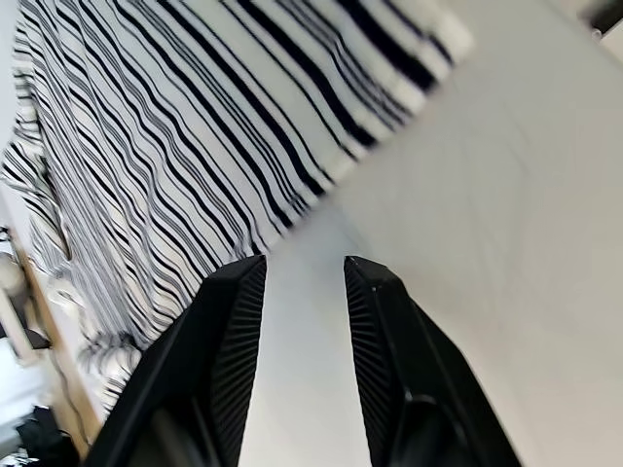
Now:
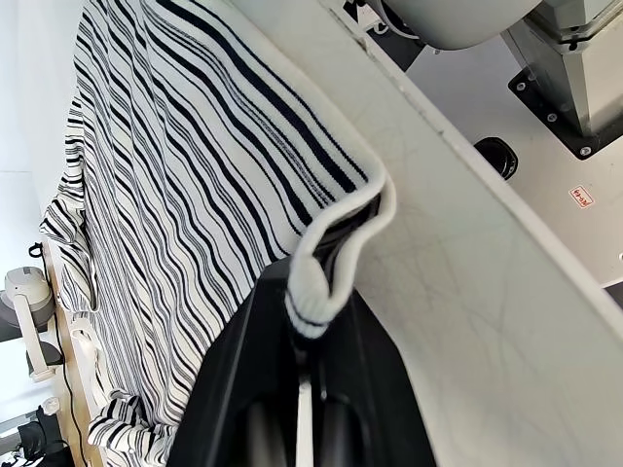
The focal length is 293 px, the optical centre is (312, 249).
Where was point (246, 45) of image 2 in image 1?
out of view
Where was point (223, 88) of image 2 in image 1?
out of view
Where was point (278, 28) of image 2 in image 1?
out of view
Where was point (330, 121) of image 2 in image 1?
out of view
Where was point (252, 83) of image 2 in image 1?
out of view
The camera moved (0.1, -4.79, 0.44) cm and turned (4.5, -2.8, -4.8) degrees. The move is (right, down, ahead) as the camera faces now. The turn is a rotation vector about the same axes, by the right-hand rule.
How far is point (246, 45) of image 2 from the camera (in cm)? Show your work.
In image 1: out of view, so can't triangulate
Depth ~ 10.0 cm
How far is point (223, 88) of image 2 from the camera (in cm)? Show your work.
In image 1: out of view, so can't triangulate
Depth ~ 11.0 cm
